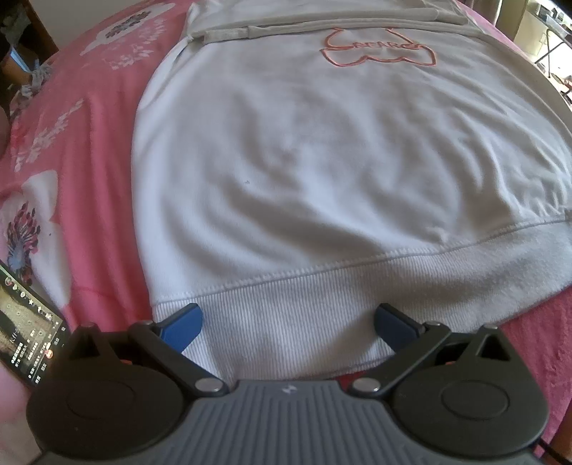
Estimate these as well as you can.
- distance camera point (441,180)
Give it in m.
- Approx. 0.166m.
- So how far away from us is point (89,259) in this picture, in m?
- Approx. 0.171m.
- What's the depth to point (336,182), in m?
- Approx. 0.174m.
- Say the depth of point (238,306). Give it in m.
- Approx. 0.152m.
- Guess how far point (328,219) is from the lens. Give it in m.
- Approx. 0.159m.
